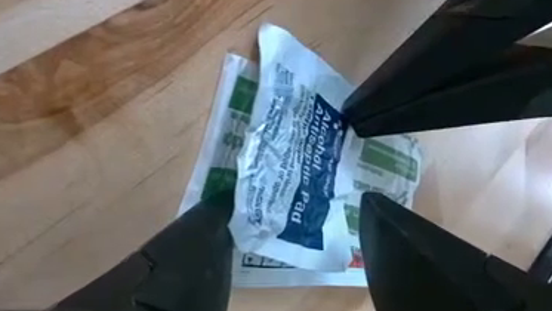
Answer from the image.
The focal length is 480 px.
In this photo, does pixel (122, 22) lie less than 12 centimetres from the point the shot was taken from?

Yep

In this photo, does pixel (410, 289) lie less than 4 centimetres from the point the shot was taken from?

Nope

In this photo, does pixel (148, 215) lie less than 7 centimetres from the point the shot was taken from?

Nope

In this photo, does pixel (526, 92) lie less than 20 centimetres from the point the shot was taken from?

Yep

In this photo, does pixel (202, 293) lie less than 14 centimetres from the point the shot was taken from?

Yep

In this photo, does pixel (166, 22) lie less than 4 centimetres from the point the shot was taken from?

Nope

